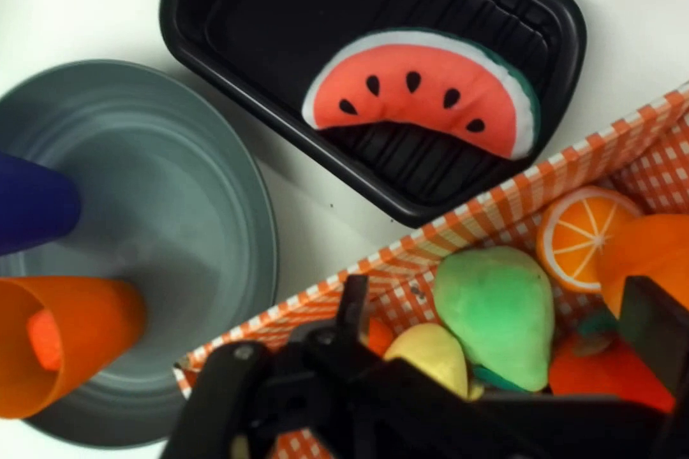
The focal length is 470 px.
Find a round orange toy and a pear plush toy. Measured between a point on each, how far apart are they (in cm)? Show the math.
Round orange toy: pixel (583, 217), depth ~ 23.2 cm
Pear plush toy: pixel (492, 285), depth ~ 23.0 cm
Offset across the image ~ 5.6 cm
Depth offset = 23.2 - 23.0 = 0.2 cm
Total distance = sqrt(offset across the image**2 + depth offset**2) = sqrt(5.6**2 + 0.2**2) = 5.6 cm
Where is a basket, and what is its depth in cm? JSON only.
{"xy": [679, 155], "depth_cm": 20.4}
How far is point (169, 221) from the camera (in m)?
0.328
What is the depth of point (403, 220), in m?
0.275
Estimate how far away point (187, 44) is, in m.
0.297
